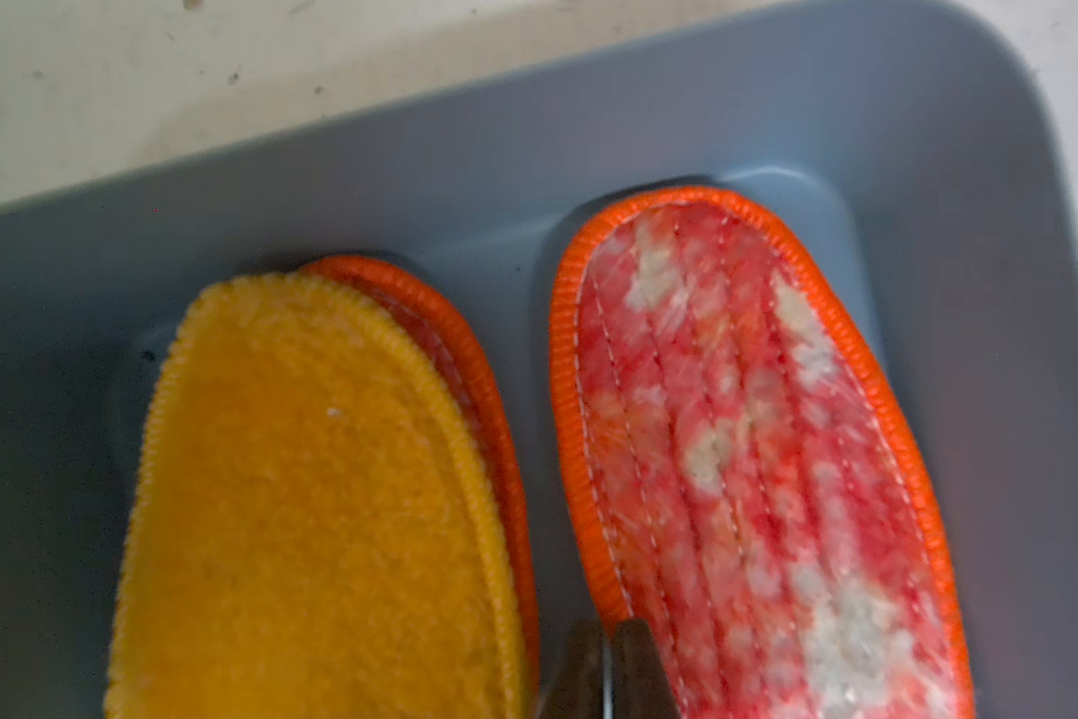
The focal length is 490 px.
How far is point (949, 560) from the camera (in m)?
0.10
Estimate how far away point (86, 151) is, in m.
0.10
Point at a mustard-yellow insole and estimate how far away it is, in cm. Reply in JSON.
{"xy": [319, 662], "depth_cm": 8.3}
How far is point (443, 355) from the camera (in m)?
0.09
